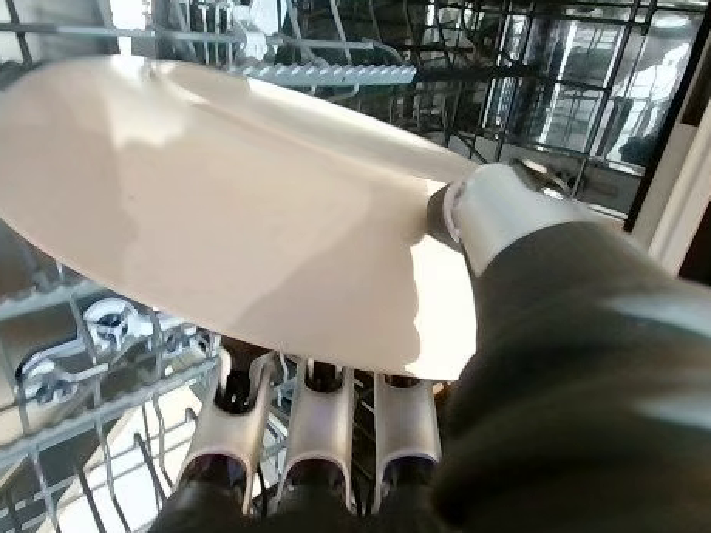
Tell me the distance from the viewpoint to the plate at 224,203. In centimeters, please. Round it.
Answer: 11 centimeters
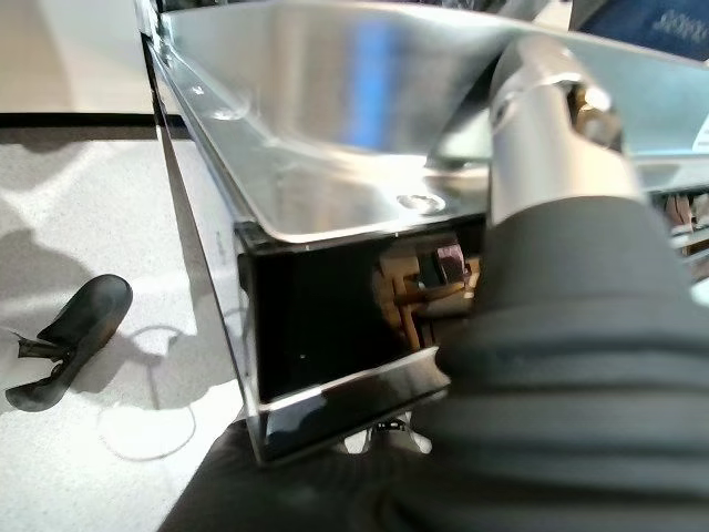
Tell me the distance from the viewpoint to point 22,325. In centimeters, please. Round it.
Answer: 40 centimeters
